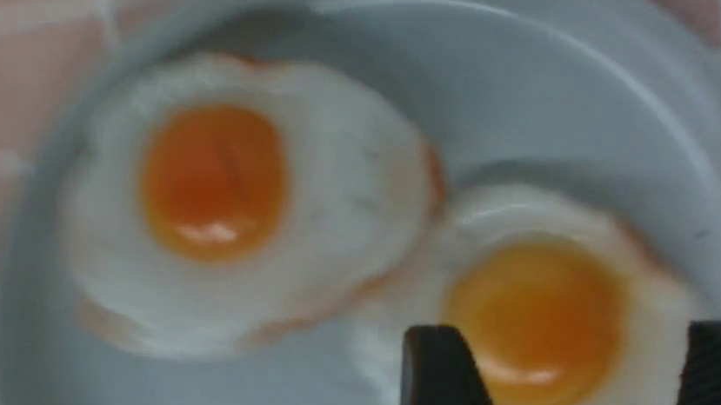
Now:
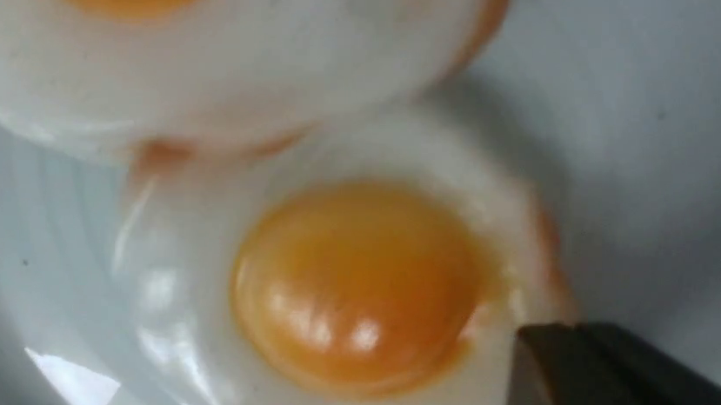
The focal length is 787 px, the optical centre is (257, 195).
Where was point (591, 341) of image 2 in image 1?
on the gripper
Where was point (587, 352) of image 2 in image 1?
on the gripper
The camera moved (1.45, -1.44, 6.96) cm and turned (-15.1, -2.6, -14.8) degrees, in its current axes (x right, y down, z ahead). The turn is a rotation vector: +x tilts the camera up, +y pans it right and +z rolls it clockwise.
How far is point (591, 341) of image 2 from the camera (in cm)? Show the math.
In image 1: it moves with the camera, so can't triangulate
Depth by eye ≈ 10.2 cm
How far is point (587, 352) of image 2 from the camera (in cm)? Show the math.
In image 1: it moves with the camera, so can't triangulate
Depth by eye ≈ 9.9 cm
